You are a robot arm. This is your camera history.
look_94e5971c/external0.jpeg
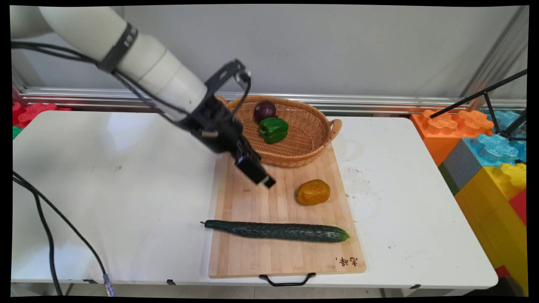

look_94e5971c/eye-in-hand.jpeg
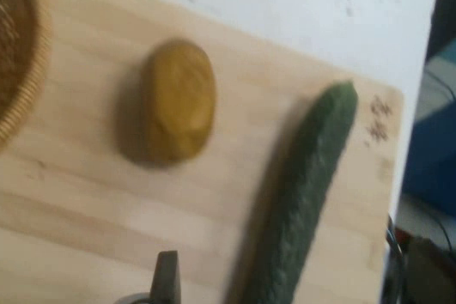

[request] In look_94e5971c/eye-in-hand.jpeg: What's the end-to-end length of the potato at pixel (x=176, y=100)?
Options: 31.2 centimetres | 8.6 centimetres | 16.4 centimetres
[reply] 8.6 centimetres
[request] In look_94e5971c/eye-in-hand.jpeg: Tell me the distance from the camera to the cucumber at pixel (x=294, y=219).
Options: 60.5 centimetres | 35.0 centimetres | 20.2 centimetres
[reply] 35.0 centimetres
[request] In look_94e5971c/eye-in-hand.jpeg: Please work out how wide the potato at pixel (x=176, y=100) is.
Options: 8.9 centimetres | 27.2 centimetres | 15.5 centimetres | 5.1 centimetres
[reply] 5.1 centimetres
